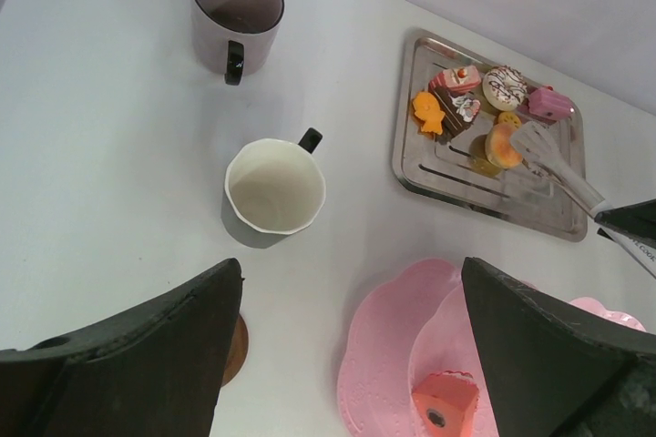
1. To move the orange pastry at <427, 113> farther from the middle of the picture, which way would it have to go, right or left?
right
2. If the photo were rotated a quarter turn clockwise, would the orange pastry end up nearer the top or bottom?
bottom
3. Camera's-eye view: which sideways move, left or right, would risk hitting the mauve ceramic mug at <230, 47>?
left
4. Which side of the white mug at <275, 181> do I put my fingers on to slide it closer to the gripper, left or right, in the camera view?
left
